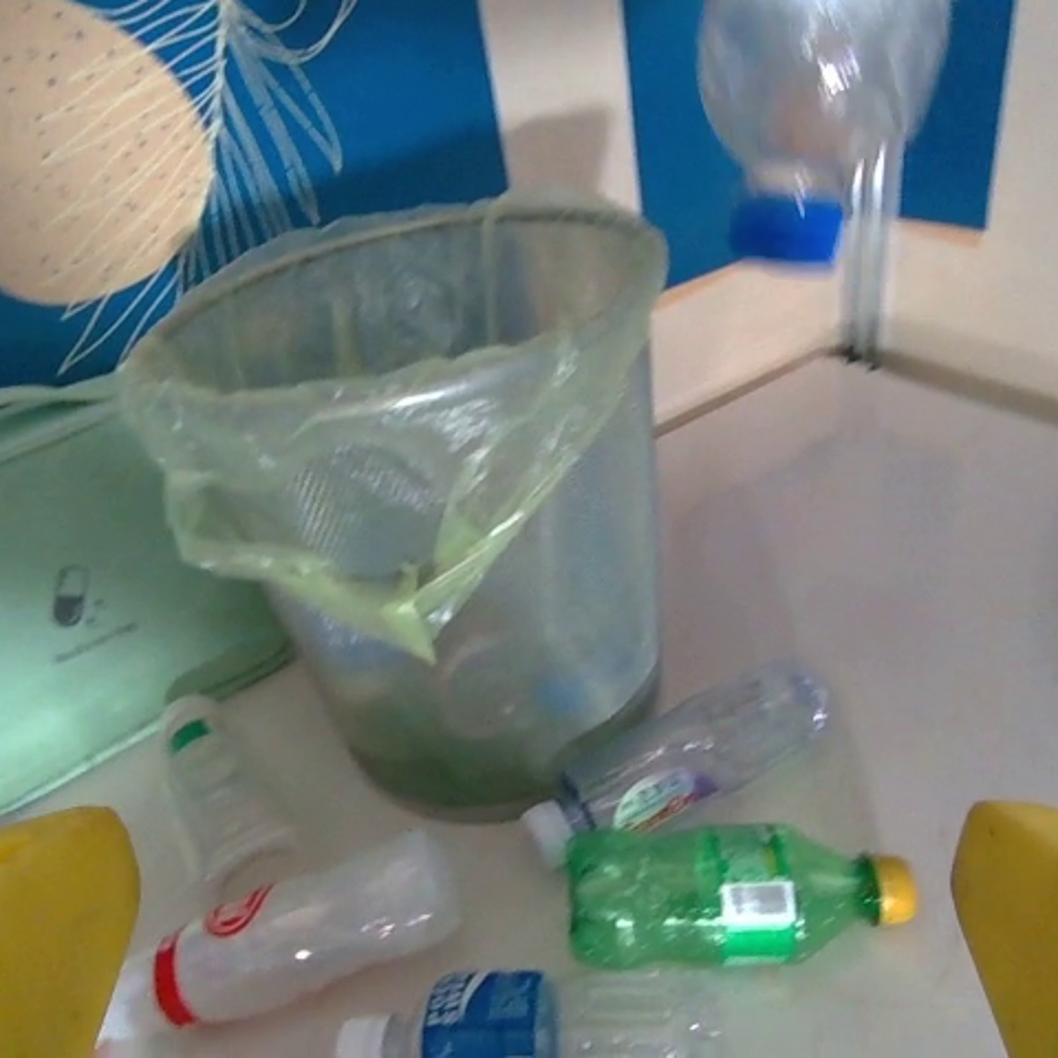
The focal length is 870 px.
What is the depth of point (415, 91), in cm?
61.5
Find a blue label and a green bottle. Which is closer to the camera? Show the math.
Blue label: at (479, 1015), depth ≈ 34.4 cm
Green bottle: at (706, 893), depth ≈ 38.1 cm
Depths: 34.4 < 38.1
Closer: blue label
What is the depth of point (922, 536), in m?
0.648
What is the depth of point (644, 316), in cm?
37.0
